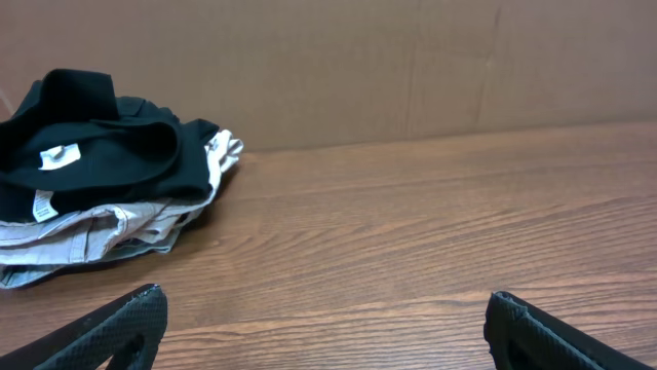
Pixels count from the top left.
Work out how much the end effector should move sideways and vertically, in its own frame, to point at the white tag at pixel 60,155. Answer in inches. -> left 9.4 inches and down 1.3 inches
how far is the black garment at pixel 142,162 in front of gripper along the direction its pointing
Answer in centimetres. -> approximately 22.0 centimetres
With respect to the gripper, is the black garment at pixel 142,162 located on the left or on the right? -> left
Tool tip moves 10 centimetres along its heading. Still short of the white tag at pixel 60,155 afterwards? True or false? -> true
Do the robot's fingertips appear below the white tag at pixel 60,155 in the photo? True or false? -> true
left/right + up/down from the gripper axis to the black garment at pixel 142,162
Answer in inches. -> left 7.0 inches and down 1.8 inches
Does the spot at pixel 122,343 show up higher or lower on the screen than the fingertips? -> lower
